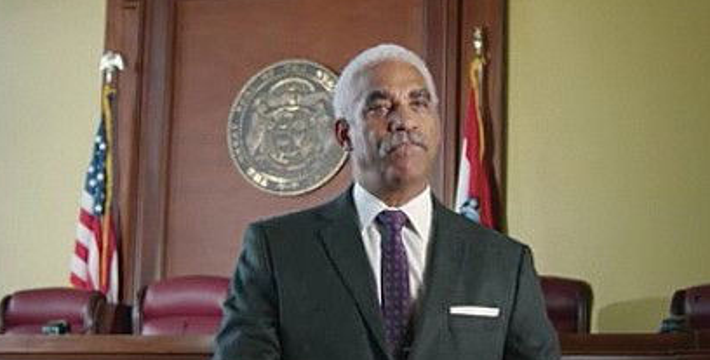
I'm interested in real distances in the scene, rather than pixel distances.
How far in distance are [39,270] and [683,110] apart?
3.37 m

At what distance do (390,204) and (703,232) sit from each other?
4089 mm

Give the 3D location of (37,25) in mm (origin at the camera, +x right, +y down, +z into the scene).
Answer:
(-1678, -819, 7477)

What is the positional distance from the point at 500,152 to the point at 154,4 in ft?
6.64

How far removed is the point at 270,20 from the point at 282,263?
4.93m

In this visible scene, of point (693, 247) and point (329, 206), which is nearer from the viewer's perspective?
point (329, 206)

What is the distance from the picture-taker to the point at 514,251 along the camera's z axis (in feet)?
7.44

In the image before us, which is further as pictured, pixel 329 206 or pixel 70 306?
pixel 70 306

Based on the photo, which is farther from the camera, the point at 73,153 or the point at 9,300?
the point at 73,153

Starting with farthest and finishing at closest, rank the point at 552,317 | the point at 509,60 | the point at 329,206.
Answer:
the point at 509,60 → the point at 552,317 → the point at 329,206

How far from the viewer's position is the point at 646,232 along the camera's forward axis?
6143 millimetres

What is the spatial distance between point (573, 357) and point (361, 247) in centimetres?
189

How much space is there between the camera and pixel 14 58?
7492 mm

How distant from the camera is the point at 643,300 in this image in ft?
20.0

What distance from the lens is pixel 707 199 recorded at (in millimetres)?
6067

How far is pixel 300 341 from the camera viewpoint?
2.12 meters

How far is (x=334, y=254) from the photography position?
7.13 feet

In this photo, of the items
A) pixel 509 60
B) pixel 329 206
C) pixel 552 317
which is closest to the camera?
pixel 329 206

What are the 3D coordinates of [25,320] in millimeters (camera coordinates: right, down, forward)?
(-1394, 598, 5944)

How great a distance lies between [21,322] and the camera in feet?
19.5

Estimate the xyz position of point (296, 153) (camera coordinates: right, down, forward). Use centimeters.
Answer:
(-29, -13, 690)

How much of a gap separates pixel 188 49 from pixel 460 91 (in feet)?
4.93

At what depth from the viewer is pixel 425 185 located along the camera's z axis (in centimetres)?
224
